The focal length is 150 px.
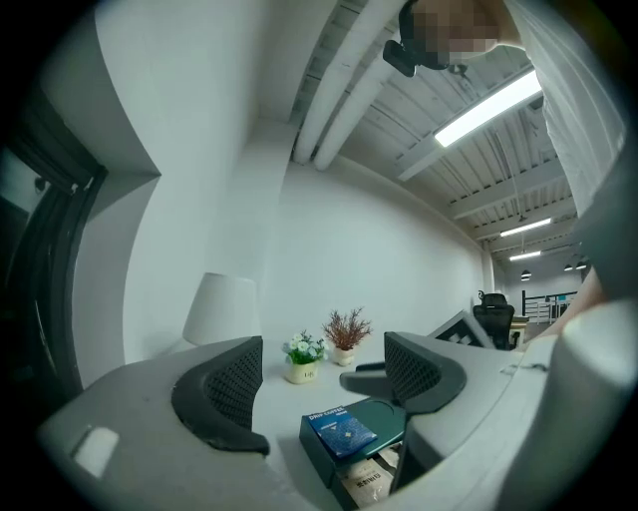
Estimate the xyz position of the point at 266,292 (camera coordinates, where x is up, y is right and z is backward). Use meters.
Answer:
(-0.284, -0.416, -1.105)

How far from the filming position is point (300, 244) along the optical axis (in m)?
1.26

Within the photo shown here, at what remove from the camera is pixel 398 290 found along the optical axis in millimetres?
1577

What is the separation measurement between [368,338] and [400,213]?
1575 millimetres

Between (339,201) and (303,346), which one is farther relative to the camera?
(339,201)

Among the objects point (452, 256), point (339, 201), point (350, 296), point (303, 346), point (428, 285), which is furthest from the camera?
point (452, 256)

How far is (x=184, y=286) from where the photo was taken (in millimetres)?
570

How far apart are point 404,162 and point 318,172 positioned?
46.49 inches

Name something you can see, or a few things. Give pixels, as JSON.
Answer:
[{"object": "pale printed packet", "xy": [368, 482]}, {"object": "box", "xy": [384, 420]}, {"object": "blue packet", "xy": [344, 434]}]

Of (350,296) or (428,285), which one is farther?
(428,285)

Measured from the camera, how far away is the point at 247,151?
3.275 feet

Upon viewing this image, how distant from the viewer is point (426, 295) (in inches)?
69.35

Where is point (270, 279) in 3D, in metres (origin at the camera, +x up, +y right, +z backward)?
(-0.186, -0.389, -1.132)

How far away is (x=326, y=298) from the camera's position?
1.27 m

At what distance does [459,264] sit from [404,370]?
3459mm

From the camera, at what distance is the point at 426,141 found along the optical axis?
1.30m

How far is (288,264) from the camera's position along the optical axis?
3.939ft

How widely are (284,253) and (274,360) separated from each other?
799mm
